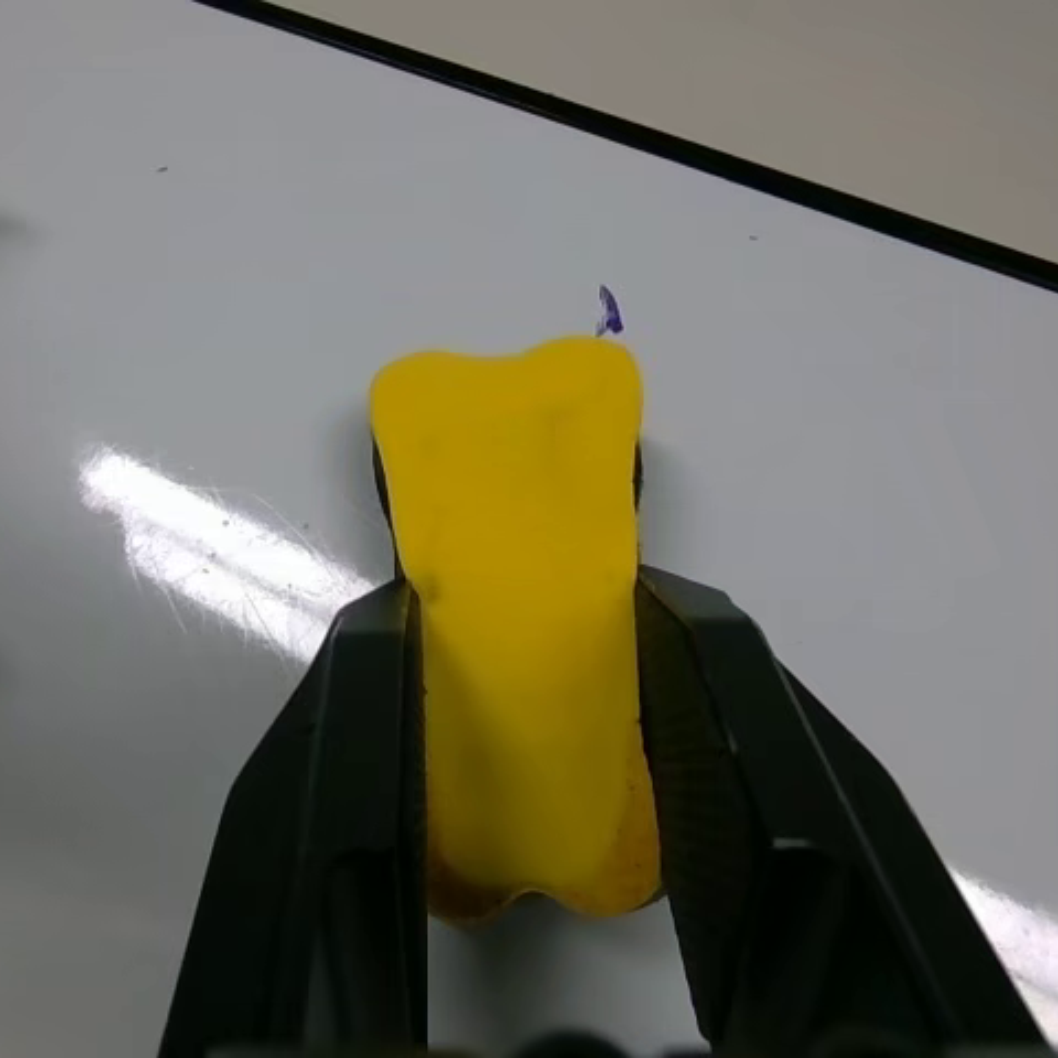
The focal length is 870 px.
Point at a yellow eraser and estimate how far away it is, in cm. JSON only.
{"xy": [505, 450], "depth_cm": 10.7}
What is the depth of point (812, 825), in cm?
6.4
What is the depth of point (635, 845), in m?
0.092
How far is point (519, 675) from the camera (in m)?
0.097
